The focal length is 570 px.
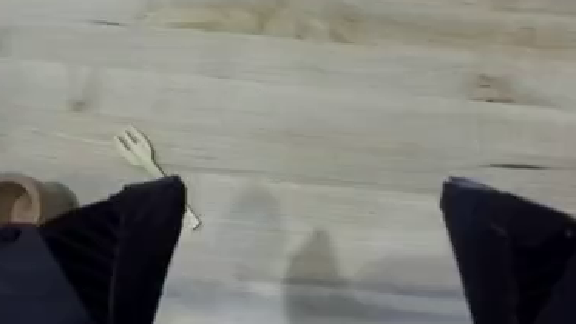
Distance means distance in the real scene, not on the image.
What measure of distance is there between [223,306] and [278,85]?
0.670 ft

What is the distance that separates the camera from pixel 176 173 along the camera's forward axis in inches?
20.21

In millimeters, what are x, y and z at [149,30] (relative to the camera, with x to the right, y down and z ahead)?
(-132, -126, 542)

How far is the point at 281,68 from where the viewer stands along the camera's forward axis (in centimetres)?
52.8

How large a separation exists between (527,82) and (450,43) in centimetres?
7.9

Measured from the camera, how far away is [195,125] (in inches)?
20.57

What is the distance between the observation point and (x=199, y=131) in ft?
1.709

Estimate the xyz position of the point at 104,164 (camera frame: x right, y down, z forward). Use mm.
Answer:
(-166, 2, 520)

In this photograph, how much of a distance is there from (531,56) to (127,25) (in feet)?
1.259

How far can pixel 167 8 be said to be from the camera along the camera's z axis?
545 mm

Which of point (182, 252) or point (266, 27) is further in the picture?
point (266, 27)

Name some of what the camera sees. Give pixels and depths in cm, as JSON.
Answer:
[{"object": "fork", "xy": [153, 165], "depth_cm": 51.3}]

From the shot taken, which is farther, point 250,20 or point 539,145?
point 250,20

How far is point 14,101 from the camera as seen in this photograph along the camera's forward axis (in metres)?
0.536

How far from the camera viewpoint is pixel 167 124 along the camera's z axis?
52.4 cm

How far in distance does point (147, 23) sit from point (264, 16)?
0.369 ft

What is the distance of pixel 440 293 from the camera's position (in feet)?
1.588

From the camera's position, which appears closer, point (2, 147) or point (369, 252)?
point (369, 252)
